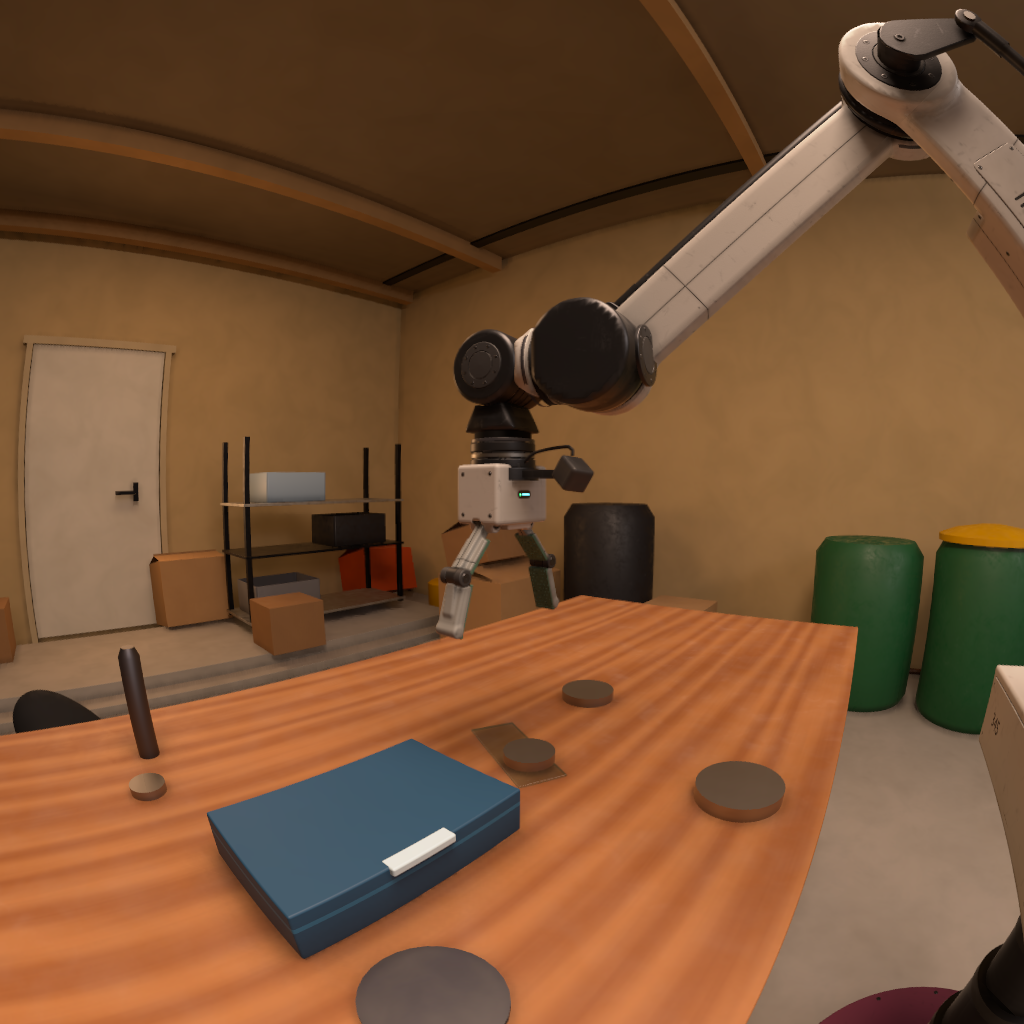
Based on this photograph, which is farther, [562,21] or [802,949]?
[562,21]

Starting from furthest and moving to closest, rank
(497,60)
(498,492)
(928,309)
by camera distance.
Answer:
(928,309) > (497,60) > (498,492)

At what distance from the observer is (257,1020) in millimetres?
158

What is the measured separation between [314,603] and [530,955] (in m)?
2.87

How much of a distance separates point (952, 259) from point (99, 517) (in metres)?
5.93

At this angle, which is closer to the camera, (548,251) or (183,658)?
(183,658)

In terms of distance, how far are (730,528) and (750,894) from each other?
306.7 centimetres

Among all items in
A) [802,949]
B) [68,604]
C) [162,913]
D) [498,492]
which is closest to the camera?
[162,913]

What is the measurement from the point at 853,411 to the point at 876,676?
5.053 ft

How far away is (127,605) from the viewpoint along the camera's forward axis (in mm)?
3053

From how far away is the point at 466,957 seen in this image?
0.23 m

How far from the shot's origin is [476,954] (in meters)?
0.24

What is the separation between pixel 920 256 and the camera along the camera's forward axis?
2114 millimetres

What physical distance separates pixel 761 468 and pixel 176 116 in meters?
4.01

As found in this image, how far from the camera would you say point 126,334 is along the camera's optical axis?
9.730 ft

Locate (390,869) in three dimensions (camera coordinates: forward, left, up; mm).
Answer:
(275, 80, -237)

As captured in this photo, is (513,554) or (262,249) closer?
(513,554)

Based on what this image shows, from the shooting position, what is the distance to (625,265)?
3.44 metres

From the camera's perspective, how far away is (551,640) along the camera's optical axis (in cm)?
95.5

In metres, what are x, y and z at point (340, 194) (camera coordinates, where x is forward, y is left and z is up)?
(2.834, 1.149, 2.126)

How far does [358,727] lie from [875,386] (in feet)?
10.31

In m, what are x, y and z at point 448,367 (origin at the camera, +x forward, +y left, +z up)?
(4.644, 0.596, 1.356)

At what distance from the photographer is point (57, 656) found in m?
2.08
